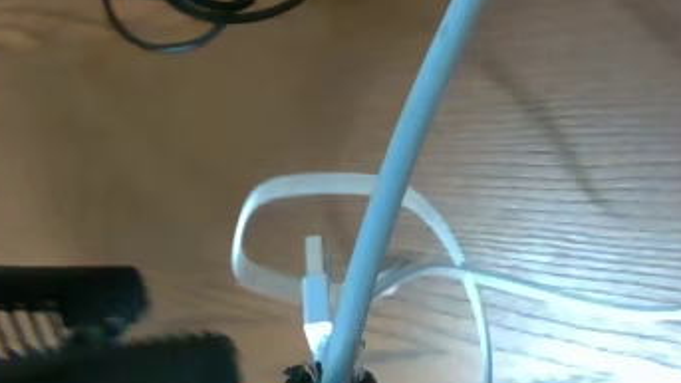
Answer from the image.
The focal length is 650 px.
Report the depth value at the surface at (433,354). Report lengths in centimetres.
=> It's about 33.3 cm away.
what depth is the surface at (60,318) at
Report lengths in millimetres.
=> Roughly 187 mm.
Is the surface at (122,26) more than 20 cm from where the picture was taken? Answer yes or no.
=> Yes
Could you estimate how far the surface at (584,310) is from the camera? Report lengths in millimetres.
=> Maybe 288 mm.
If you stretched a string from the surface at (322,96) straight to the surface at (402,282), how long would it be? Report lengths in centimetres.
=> 10.4 cm
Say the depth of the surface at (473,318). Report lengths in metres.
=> Somewhere near 0.317 m.
